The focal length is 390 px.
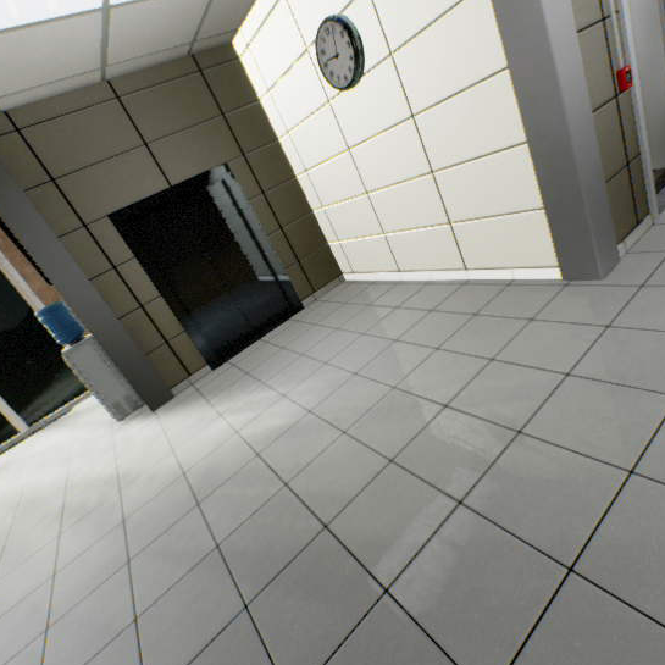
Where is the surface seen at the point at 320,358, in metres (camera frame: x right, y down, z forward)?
(-0.12, 0.25, 3.88)

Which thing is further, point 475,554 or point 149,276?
point 149,276

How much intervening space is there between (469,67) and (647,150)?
5.28 ft

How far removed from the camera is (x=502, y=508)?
172 cm

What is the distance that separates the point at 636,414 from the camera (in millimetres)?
1813

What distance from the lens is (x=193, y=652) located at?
1814 millimetres

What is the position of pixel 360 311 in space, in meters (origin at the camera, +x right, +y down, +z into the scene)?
(0.32, -0.25, 4.47)

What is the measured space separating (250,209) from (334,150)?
133cm

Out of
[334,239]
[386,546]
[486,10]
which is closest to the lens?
[386,546]

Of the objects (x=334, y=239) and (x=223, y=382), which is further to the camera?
(x=334, y=239)

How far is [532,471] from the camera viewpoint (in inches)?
71.1

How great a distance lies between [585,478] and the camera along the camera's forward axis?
1667 millimetres

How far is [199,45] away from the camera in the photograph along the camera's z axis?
14.1 feet

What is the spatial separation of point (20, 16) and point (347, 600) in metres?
4.03

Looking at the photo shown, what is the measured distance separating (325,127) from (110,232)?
2.61 meters

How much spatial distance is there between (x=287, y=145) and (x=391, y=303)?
2.55 m

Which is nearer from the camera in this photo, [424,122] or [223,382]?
[424,122]

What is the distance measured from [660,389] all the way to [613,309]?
0.83 meters

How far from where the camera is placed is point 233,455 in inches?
121

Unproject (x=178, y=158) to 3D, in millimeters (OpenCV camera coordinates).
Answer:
(-1783, -2032, 4496)

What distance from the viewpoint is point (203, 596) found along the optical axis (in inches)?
80.9

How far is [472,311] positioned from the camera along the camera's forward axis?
10.9 feet

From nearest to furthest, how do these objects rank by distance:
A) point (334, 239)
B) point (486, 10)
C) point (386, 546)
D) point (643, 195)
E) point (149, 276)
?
point (386, 546) < point (486, 10) < point (643, 195) < point (149, 276) < point (334, 239)
